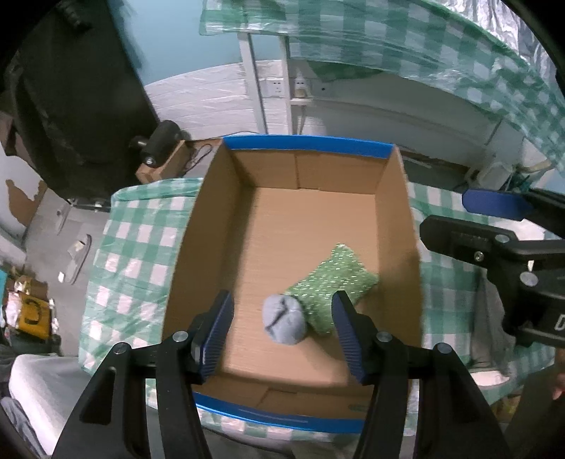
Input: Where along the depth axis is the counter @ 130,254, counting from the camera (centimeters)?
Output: 33.2 cm
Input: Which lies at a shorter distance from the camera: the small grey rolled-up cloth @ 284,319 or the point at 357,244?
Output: The small grey rolled-up cloth @ 284,319
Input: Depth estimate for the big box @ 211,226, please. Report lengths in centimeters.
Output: 25.8 cm
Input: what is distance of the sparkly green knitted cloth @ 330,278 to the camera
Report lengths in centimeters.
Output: 26.4 cm
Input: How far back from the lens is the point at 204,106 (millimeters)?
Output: 784 mm
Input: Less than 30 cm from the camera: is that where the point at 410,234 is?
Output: Yes
